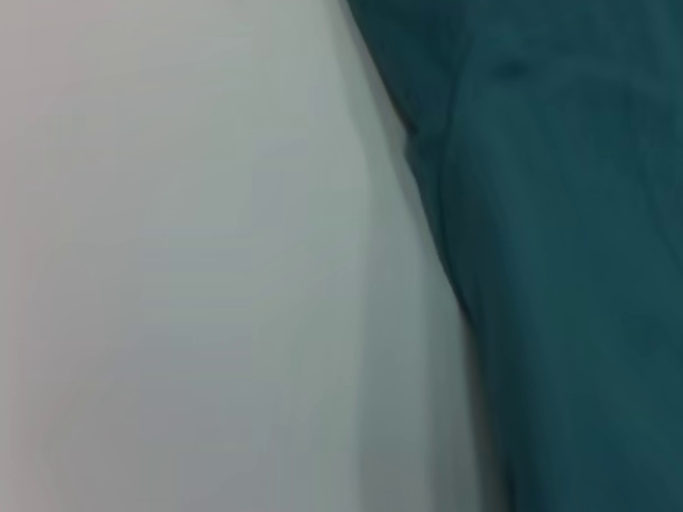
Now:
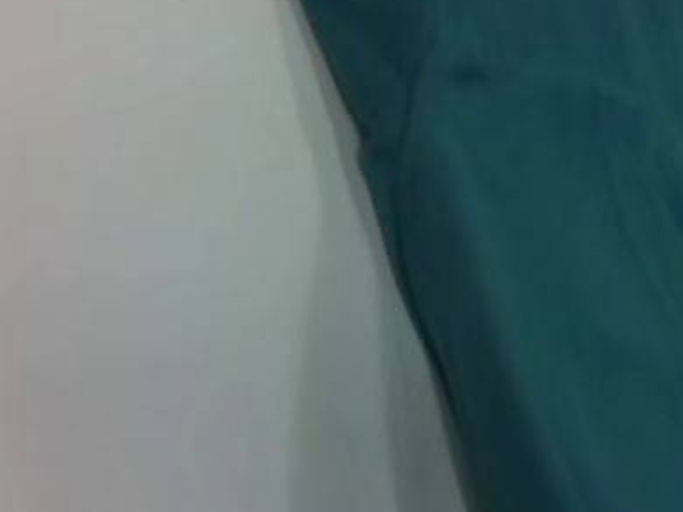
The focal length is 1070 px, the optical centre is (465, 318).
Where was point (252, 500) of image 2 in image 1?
[319, 458]
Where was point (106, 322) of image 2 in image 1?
[185, 297]
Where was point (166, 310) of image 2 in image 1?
[237, 287]
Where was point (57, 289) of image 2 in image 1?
[141, 267]
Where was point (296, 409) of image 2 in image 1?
[356, 377]
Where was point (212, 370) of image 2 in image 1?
[279, 341]
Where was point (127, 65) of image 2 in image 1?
[195, 67]
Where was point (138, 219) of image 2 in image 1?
[209, 205]
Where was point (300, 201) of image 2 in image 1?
[353, 189]
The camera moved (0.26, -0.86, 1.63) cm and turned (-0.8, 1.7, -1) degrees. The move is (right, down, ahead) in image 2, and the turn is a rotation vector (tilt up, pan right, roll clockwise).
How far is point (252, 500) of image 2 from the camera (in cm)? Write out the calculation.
Same point in image 1: (319, 458)
Lens distortion: small
Corrected for the turn = (319, 458) rotated by (0.8, -1.7, 1) degrees = (284, 441)
Shift in y = 441 − 500 = -59 px
Pixels from centre = 441 − 318 = 123 px
Depth = (focal length × move down − pixels from centre × move ahead) / shift = (1070 × (-0.86) − 123 × 1.63) / (-59) = (-920.2 − 200.49) / (-59) = -1120.69 / (-59) = 19.0 cm
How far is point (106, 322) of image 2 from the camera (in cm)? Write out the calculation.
Same point in image 1: (185, 297)
Lens distortion: small
Corrected for the turn = (185, 297) rotated by (0.8, -1.7, 1) degrees = (151, 277)
Shift in x = 151 − 106 = 45 px
Pixels from centre = 151 − 465 = -314 px
Depth = (focal length × move right − pixels from centre × move ahead) / shift = (1070 × 0.26 − (-314) × 1.63) / 45 = (278.2 − (-511.82)) / 45 = 790.02 / 45 = 17.6 cm
